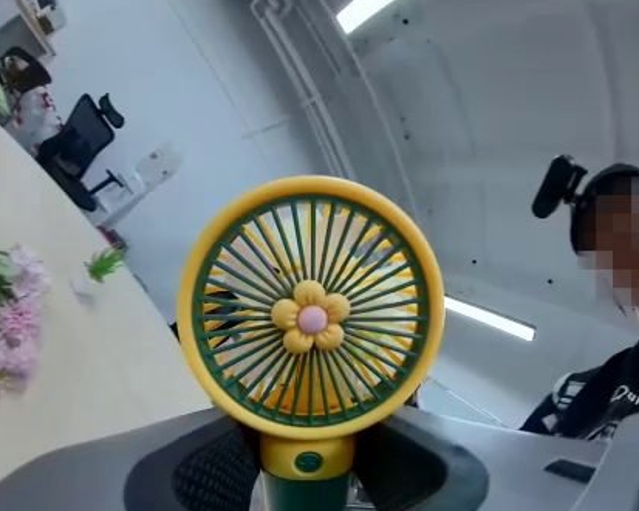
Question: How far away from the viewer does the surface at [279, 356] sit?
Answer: About 0.07 meters

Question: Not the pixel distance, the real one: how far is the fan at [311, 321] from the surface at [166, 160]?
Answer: About 2.70 meters

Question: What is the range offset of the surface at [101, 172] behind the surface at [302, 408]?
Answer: About 1.74 meters

